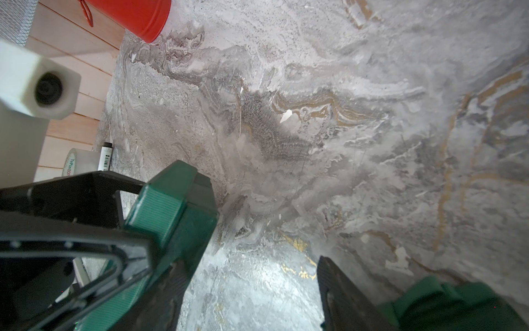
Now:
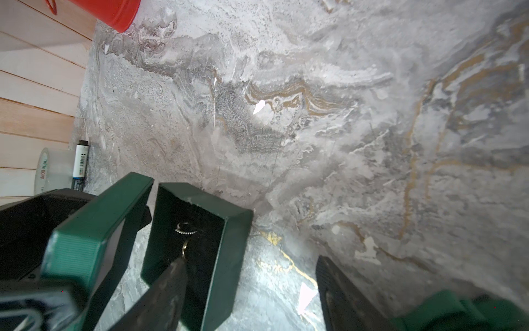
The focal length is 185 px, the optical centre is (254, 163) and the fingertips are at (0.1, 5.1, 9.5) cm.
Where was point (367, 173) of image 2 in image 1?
[398, 183]
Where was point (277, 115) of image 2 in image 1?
[304, 125]
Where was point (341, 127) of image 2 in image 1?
[371, 138]
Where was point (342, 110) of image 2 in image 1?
[372, 122]
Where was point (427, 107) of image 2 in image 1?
[462, 121]
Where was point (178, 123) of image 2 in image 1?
[203, 129]
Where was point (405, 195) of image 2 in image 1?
[439, 206]
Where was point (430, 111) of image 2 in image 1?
[465, 125]
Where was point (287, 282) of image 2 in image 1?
[314, 289]
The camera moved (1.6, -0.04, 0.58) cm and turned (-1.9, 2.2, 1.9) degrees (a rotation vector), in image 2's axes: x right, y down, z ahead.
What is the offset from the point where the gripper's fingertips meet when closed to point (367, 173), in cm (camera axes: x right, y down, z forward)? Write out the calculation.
Same point in image 1: (398, 183)
Lens distortion: small
With the camera's turn undone = (398, 183) rotated by (1.9, -2.2, -1.9) degrees = (387, 172)
Shift in x = 387 - 367 = 20 px
Pixels from centre = 387 - 254 = 133 px
Depth = (focal length × move right - pixels from centre × move ahead) / shift = (185 × 1.6 - 133 × 0.58) / 20 = (296 - 77.14) / 20 = 218.86 / 20 = 10.9 cm
Right of the camera = (x - centre x) × depth / focal length = (367 - 254) × 10.9 / 185 = 6.7 cm
Down from the camera = (y - centre y) × depth / focal length = (173 - 163) × 10.9 / 185 = 0.6 cm
Offset = (right, down, depth) - fingertips = (6.7, 0.6, 10.9) - (0.1, 5.1, 9.5) = (6.6, -4.5, 1.4) cm
If I closed now, would that point be between the fingertips? no
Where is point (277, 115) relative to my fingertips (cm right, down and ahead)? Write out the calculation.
Same point in image 1: (304, 125)
Lens distortion: small
With the camera's turn undone = (304, 125) rotated by (1.9, -2.2, -1.9) degrees = (295, 117)
Shift in x = 295 - 277 = 18 px
Pixels from centre = 295 - 254 = 41 px
Depth = (focal length × move right - pixels from centre × move ahead) / shift = (185 × 1.6 - 41 × 0.58) / 18 = (296 - 23.78) / 18 = 272.22 / 18 = 15.1 cm
Right of the camera ≈ 1.9 cm
Down from the camera ≈ -3.6 cm
Offset = (right, down, depth) - fingertips = (1.9, -3.6, 15.1) - (0.1, 5.1, 9.5) = (1.8, -8.7, 5.6) cm
If I closed now, would that point be between the fingertips? no
